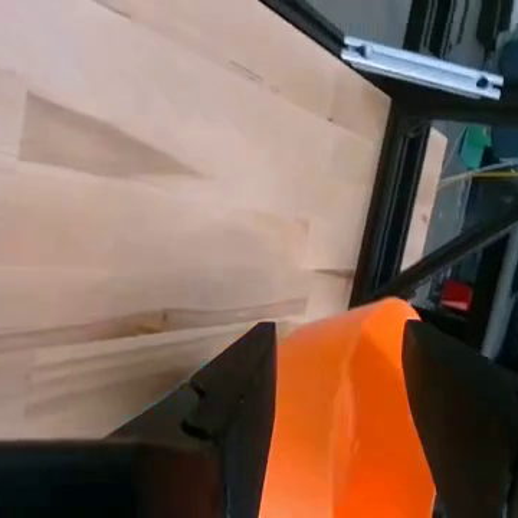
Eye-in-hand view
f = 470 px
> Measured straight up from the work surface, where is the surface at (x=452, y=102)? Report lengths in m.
0.068
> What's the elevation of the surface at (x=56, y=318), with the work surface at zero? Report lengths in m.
0.000
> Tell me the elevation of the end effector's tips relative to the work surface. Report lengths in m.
0.187
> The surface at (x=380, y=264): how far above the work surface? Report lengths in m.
0.017
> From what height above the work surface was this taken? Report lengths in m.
0.235
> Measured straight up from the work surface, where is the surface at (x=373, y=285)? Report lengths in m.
0.016
